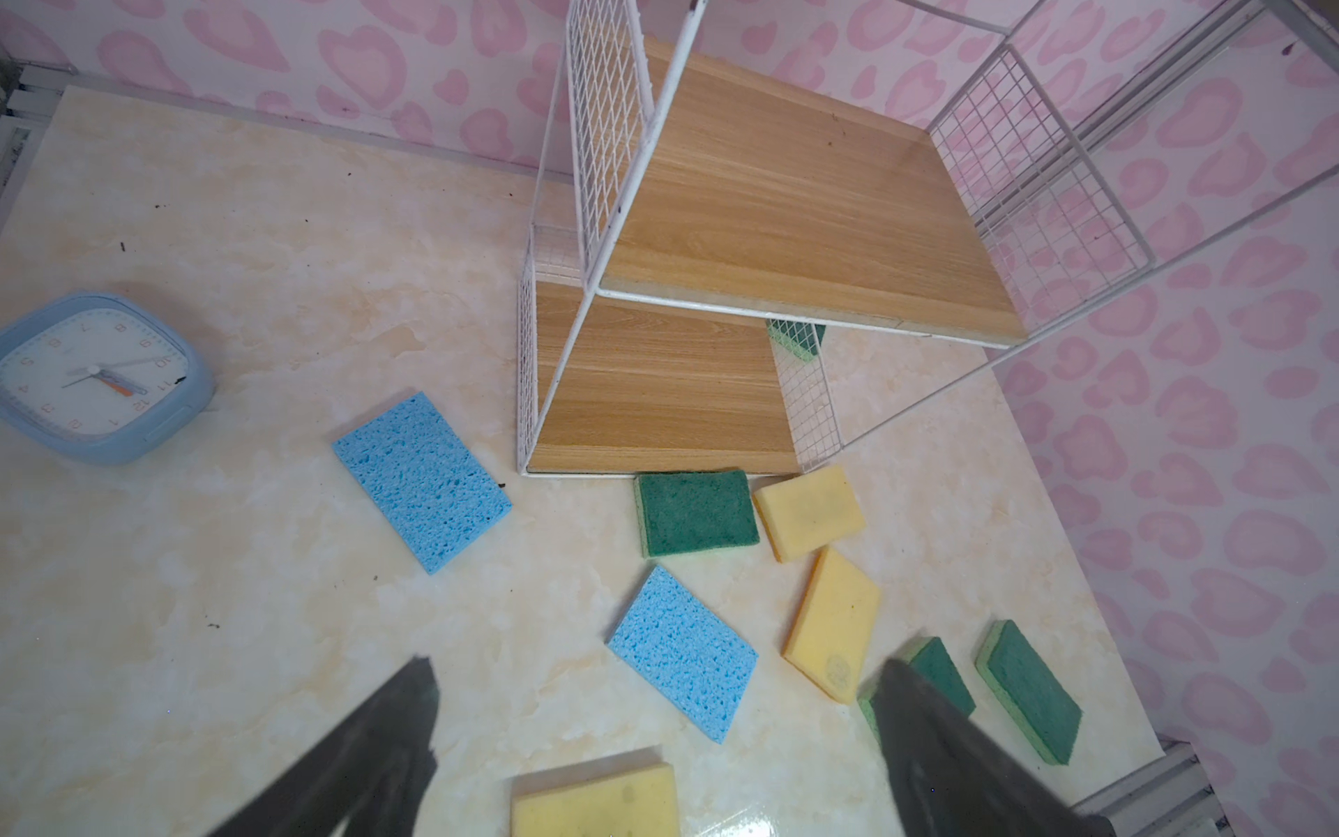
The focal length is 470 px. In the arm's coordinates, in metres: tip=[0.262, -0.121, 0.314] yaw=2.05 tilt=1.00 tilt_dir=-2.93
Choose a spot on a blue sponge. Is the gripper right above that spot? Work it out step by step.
Blue sponge: at (425, 480)
Where the gripper would land: (500, 679)
Error right in the image ≈ -0.076 m
Error up in the image ≈ 0.129 m
Image right, in the arm's axes = (cos(yaw), sin(yaw)) = (cos(2.05), sin(2.05)) = (-0.461, 0.887)
Image up, in the arm's axes = (-sin(yaw), cos(yaw)) = (-0.887, -0.461)
Move = error right × image right + error up × image up = -0.076 × (-0.461, 0.887) + 0.129 × (-0.887, -0.461) = (-0.079, -0.127) m
Goal = tip + move = (0.262, -0.121) + (-0.079, -0.127) = (0.183, -0.248) m
Length of the move = √((-0.079)² + (-0.127)²) = 0.150 m
Lined up (within 0.02 m)? 0.150 ≥ 0.02, so no
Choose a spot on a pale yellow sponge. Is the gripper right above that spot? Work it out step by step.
Pale yellow sponge: at (806, 507)
Where the gripper would land: (500, 679)
Error right in the image ≈ 0.283 m
Error up in the image ≈ 0.145 m
Image right, in the arm's axes = (cos(yaw), sin(yaw)) = (cos(2.05), sin(2.05)) = (-0.461, 0.887)
Image up, in the arm's axes = (-sin(yaw), cos(yaw)) = (-0.887, -0.461)
Move = error right × image right + error up × image up = 0.283 × (-0.461, 0.887) + 0.145 × (-0.887, -0.461) = (-0.259, 0.184) m
Goal = tip + move = (0.262, -0.121) + (-0.259, 0.184) = (0.003, 0.063) m
Length of the move = √((-0.259)² + 0.184²) = 0.318 m
Lined up (within 0.02 m)? 0.318 ≥ 0.02, so no
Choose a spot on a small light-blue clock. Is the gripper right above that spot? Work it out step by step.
Small light-blue clock: at (104, 381)
Where the gripper would land: (500, 679)
Error right in the image ≈ -0.273 m
Error up in the image ≈ 0.161 m
Image right, in the arm's axes = (cos(yaw), sin(yaw)) = (cos(2.05), sin(2.05)) = (-0.461, 0.887)
Image up, in the arm's axes = (-sin(yaw), cos(yaw)) = (-0.887, -0.461)
Move = error right × image right + error up × image up = -0.273 × (-0.461, 0.887) + 0.161 × (-0.887, -0.461) = (-0.017, -0.316) m
Goal = tip + move = (0.262, -0.121) + (-0.017, -0.316) = (0.245, -0.437) m
Length of the move = √((-0.017)² + (-0.316)²) = 0.316 m
Lined up (within 0.02 m)? 0.316 ≥ 0.02, so no
